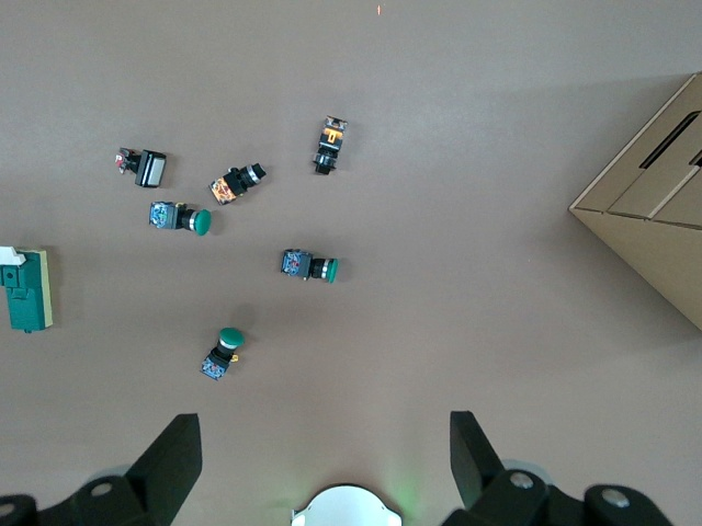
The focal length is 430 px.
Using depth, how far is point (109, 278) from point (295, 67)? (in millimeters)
roughly 424 millimeters
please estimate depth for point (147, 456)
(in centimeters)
roughly 11.9 centimeters
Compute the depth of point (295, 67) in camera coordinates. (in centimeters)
roughly 58.4 centimeters
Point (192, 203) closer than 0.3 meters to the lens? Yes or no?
no
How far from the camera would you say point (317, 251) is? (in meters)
roughly 0.638 meters
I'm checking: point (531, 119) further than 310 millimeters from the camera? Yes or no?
yes
